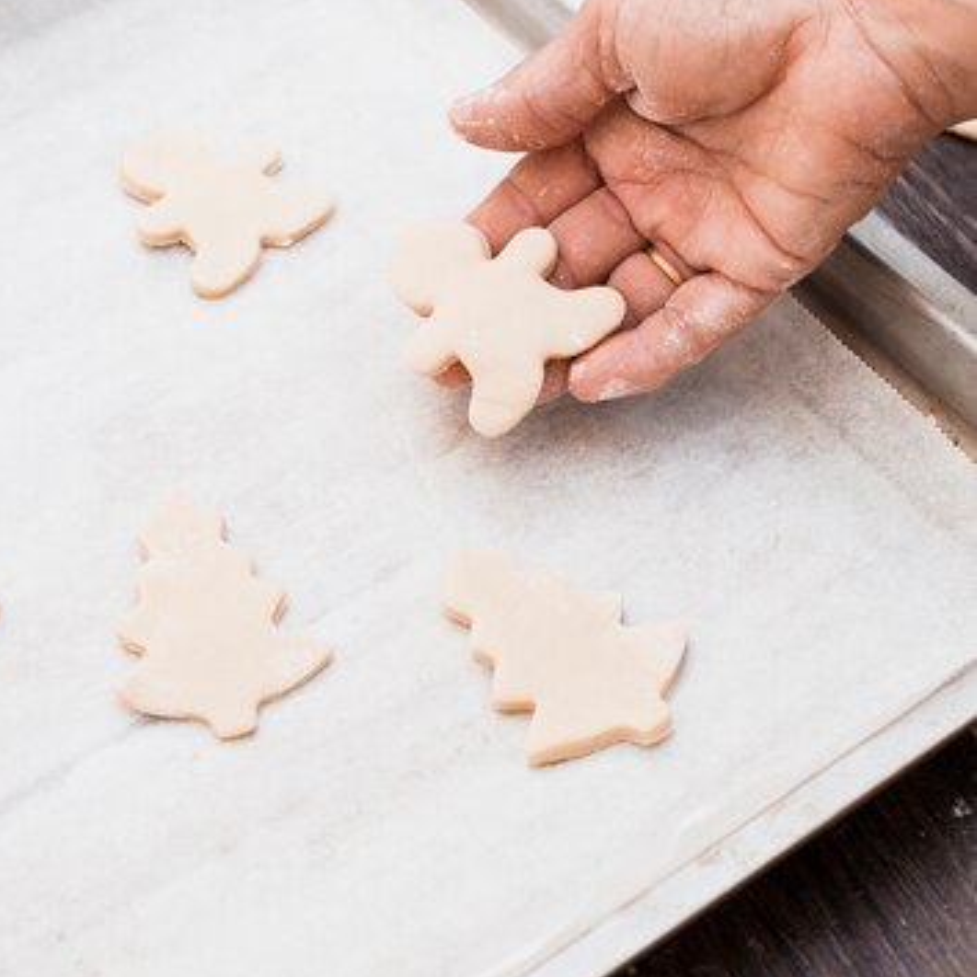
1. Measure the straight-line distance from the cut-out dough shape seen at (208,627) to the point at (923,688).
19.3cm.
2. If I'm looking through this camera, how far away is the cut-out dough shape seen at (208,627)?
82.3cm.
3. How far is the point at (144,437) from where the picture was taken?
87.1cm.
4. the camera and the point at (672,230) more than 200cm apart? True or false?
False.
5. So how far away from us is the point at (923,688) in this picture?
78.6cm.
